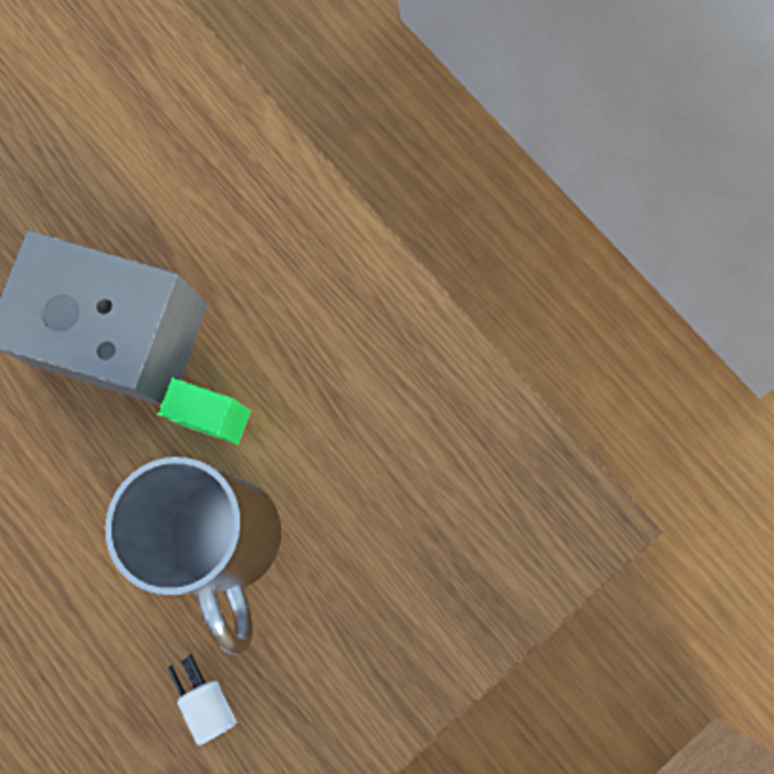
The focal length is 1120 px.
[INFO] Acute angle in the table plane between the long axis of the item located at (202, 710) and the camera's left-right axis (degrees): 61
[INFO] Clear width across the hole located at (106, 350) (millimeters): 11
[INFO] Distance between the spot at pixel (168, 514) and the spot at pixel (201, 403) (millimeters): 73
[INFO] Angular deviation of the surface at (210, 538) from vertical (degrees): 90
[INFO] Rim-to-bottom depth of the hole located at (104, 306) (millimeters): 14
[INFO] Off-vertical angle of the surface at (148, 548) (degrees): 0
